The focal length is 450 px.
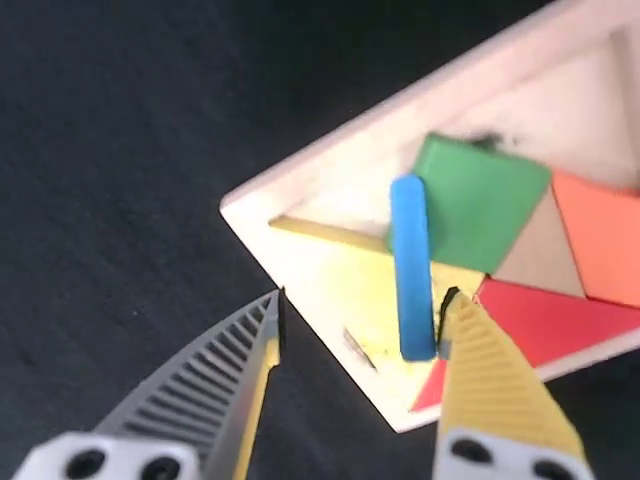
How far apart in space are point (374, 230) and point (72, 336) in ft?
0.365

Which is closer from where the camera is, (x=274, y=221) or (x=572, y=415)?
(x=274, y=221)

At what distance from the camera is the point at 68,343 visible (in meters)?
0.162

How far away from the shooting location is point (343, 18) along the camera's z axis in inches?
4.21

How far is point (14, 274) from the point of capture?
14.5 cm

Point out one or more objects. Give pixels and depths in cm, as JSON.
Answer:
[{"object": "green square", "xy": [471, 201], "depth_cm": 13.1}]

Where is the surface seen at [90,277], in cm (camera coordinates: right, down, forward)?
(-7.0, 1.4, 14.6)

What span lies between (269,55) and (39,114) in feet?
0.201

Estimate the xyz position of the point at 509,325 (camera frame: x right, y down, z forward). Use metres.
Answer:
(0.069, 0.032, 0.158)

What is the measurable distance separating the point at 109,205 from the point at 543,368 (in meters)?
0.161

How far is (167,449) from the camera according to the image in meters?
0.071

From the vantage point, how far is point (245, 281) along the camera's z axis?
0.149m

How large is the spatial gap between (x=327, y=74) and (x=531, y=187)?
65mm

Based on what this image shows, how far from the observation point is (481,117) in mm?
120

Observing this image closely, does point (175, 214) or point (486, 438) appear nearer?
point (486, 438)

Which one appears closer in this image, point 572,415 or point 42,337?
point 42,337

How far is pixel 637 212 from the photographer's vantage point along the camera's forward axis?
13.2cm

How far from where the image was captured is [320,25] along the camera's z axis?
0.353 feet
